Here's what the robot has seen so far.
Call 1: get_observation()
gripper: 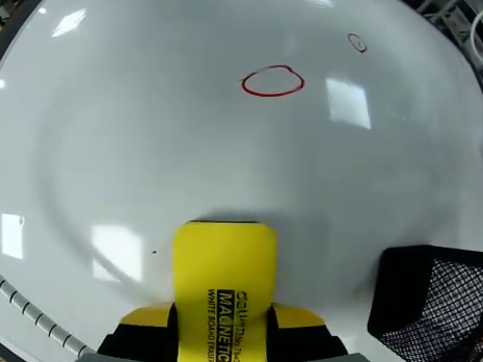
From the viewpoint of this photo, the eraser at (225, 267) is three inches away.
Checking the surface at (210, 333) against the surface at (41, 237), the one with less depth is the surface at (210, 333).
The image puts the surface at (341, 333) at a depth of five inches.
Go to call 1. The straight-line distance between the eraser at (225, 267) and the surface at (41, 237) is six inches.
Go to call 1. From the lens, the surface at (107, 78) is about five inches away.
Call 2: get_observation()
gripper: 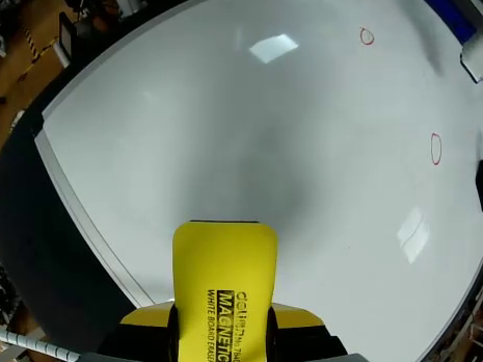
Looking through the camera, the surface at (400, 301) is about seven inches away.
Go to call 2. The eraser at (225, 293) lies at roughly three inches from the camera.
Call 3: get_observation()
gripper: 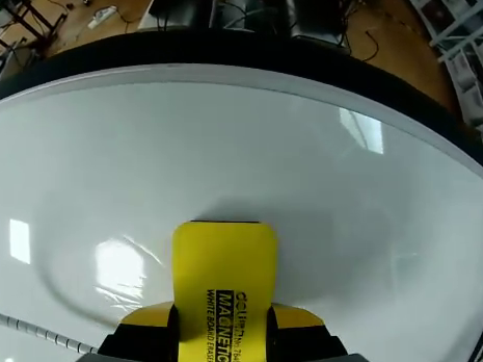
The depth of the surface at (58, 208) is five inches.
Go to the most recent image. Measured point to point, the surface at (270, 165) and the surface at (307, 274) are three inches apart.
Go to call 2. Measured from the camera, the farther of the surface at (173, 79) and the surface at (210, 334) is the surface at (173, 79).
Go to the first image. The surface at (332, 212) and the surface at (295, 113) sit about three inches from each other.
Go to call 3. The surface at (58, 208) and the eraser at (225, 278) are five inches apart.
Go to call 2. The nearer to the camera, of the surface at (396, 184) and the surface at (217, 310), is the surface at (217, 310).
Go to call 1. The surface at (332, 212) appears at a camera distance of five inches.
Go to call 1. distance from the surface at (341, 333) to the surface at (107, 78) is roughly ten inches
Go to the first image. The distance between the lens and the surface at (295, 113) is six inches.
